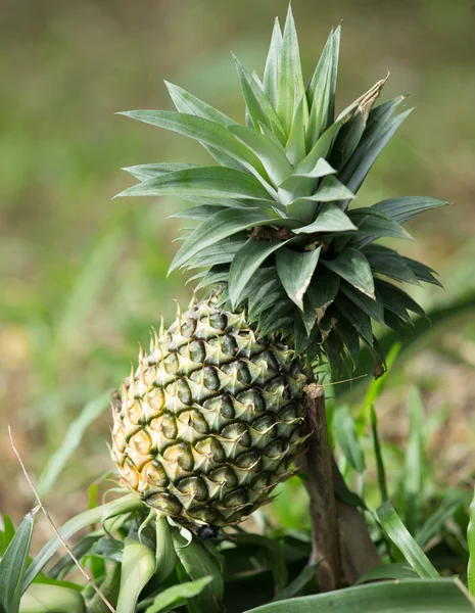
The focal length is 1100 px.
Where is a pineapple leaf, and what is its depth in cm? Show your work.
Location: (201, 184)
Edges: (119, 194), (259, 184)
Apparent span = sqrt((259 - 119)**2 + (194 - 184)**2) = 140 px
True span ~ 8.6 cm
Distance = focal length * true span / apparent span = 1100 * 8.6 / 140 = 67.6 cm
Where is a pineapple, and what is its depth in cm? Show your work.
Location: (264, 286)
Edges: (190, 523), (337, 29)
Apparent span = sqrt((337 - 190)**2 + (523 - 29)**2) = 515 px
True span ~ 31.6 cm
Distance = focal length * true span / apparent span = 1100 * 31.6 / 515 = 67.5 cm
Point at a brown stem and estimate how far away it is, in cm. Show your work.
Location: (321, 493)
Edges: (313, 383), (329, 590)
Apparent span = sqrt((329 - 313)**2 + (590 - 383)**2) = 208 px
True span ~ 13.6 cm
Distance = focal length * true span / apparent span = 1100 * 13.6 / 208 = 71.9 cm
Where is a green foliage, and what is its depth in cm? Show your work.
Location: (294, 201)
Edges: (236, 60), (355, 364)
Apparent span = sqrt((355 - 236)**2 + (364 - 60)**2) = 326 px
True span ~ 19.9 cm
Distance = focal length * true span / apparent span = 1100 * 19.9 / 326 = 67.1 cm
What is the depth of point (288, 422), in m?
0.673
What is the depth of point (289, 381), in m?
0.682
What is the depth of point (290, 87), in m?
0.682
